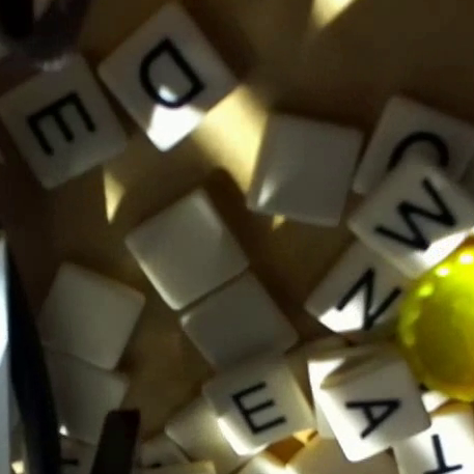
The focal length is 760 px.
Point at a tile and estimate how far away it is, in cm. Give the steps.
Location: (165, 73)
Opposite edges: (133, 33), (202, 118)
Size in the image = sqrt((202 - 133)**2 + (118 - 33)**2) = 109 px
Physical size ~ 1.9 cm
Distance from the camera = focal length * physical size / size in the image = 760 * 1.9 / 109 = 13.2 cm
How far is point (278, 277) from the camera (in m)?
0.158
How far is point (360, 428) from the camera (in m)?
0.157
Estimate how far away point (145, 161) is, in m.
0.149
